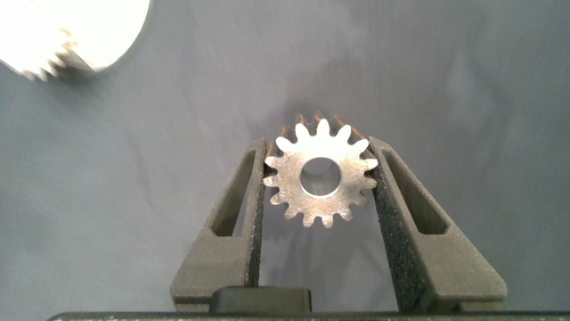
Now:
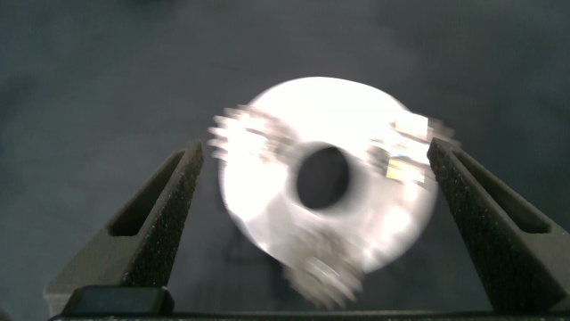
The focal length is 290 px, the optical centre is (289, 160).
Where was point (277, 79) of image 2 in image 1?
out of view
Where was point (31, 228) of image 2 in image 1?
out of view
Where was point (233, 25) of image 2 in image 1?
out of view
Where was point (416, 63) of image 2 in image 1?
out of view
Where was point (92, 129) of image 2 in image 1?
out of view
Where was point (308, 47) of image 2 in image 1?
out of view
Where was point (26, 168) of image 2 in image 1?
out of view
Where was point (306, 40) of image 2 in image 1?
out of view
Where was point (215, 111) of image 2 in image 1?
out of view
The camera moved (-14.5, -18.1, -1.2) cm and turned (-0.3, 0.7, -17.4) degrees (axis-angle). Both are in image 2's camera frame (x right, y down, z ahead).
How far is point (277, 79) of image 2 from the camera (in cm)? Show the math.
Match in image 1: out of view, so can't triangulate
Depth ≈ 20.5 cm
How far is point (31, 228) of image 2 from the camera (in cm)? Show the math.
Match in image 1: out of view, so can't triangulate
Depth ≈ 23.4 cm
